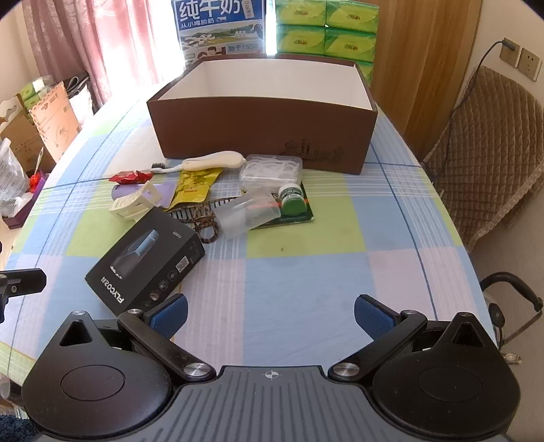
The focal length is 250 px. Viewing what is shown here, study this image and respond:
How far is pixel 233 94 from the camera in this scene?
20.56 inches

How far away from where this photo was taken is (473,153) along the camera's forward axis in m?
0.602

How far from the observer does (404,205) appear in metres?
0.343

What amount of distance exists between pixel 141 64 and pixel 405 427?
1.817 meters

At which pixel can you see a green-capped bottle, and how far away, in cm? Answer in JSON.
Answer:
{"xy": [292, 201], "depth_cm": 31.2}

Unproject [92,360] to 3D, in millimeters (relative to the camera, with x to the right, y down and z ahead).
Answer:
(-49, 34, 50)

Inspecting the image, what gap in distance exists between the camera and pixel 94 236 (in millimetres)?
320

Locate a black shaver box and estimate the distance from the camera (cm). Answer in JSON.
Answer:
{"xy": [146, 258], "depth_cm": 24.5}

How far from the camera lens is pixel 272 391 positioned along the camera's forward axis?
0.050 meters

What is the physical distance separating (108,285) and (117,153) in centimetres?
34.7

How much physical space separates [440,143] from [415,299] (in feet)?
2.621

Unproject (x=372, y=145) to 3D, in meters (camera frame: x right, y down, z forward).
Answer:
(0.189, -0.168, 0.429)

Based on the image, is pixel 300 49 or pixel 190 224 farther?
pixel 300 49

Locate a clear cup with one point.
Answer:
(248,214)

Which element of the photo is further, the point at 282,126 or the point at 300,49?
the point at 300,49

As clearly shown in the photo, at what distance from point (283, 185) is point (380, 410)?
0.317 metres

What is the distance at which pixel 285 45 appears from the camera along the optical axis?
0.530 metres

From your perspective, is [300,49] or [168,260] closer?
[168,260]

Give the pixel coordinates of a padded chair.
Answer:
[490, 149]

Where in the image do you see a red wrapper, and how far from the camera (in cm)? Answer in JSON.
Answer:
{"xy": [131, 177], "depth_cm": 34.1}

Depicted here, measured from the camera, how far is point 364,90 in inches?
13.96

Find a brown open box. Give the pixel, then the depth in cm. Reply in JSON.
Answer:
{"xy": [261, 135], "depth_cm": 34.9}

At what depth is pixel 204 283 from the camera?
0.911 ft
